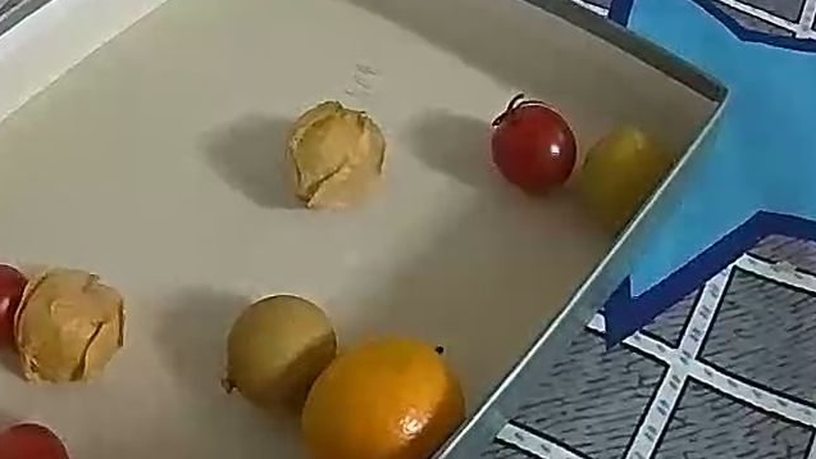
The blue star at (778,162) is not as close as the red fruit at (529,139) to which side edge of the photo, left or right?
Left
Which vertical rule-of-thirds line is the blue star farther from: right or left?
Left
For someone opposite the camera, to bring the orange at (387,399) closer to the red fruit at (529,139), should I say move it to your right or left?
Left
